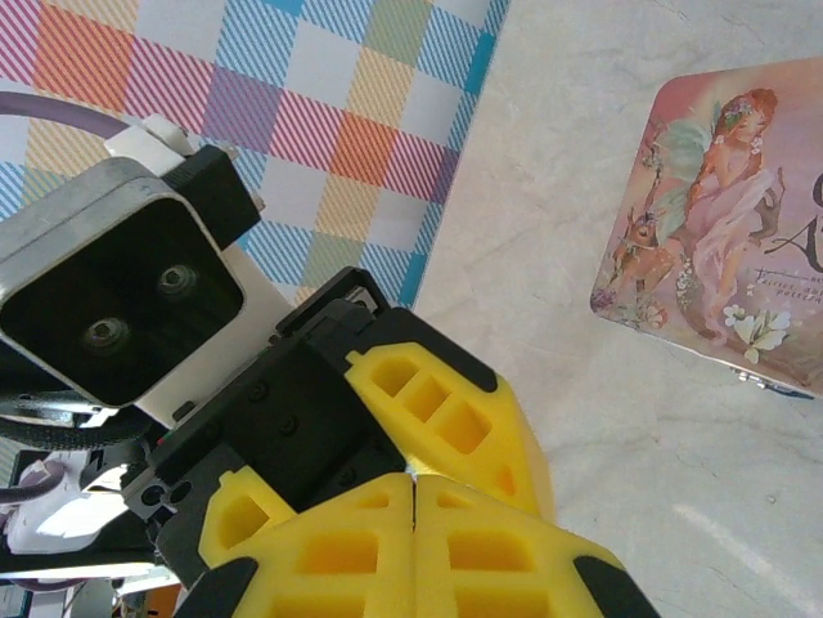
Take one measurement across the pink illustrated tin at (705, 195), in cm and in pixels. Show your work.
Physical span: about 18.8 cm
Opposite edges: (705, 72), (705, 354)
Span in the image = 354 - 72 = 282 px
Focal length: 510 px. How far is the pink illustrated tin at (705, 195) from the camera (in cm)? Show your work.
Depth = focal length * physical span / span in the image = 510 * 18.8 / 282 = 34.0 cm
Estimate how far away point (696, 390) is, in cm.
39.8
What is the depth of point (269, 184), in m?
0.699
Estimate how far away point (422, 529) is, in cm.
7.1
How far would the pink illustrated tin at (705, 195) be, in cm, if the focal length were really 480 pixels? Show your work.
Depth = focal length * physical span / span in the image = 480 * 18.8 / 282 = 32.0 cm
